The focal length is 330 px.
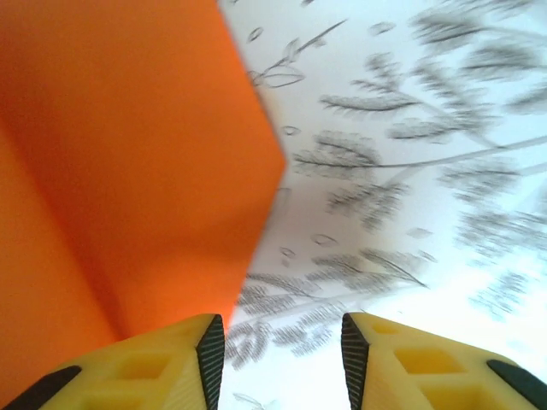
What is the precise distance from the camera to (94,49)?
0.107 metres

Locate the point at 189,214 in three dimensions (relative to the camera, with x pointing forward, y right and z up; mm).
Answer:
(116, -30, -3)

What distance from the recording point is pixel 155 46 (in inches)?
4.09

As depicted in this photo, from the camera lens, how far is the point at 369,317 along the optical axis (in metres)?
0.084

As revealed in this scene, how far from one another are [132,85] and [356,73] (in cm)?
7.1

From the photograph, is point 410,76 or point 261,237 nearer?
point 410,76

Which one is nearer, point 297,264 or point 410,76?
point 410,76

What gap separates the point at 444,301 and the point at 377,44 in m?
0.081

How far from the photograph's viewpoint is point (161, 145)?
11.1 cm

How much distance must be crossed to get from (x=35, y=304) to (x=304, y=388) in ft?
0.334

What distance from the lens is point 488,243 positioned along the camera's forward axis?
0.099 meters

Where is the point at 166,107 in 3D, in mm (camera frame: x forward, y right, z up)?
(108, -36, 32)

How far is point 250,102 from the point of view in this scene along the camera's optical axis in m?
0.103

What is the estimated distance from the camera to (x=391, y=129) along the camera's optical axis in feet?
0.318

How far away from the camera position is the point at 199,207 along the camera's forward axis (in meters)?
0.115

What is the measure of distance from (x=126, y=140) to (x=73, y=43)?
0.034m

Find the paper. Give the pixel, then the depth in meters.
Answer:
(128,171), 0.115 meters

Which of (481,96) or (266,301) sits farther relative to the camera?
(266,301)
